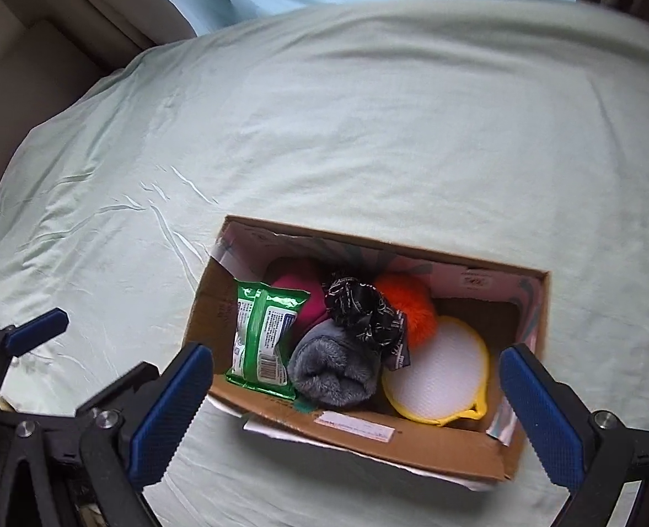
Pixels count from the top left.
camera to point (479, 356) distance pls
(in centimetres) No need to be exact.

About 29 centimetres from the camera.

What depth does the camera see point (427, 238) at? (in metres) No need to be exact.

About 0.36 metres from the camera.

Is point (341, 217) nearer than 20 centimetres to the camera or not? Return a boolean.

false

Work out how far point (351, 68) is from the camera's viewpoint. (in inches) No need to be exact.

I'd say 19 inches.

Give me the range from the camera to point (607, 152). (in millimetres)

297 millimetres from the camera.

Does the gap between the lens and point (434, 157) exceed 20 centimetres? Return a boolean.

true

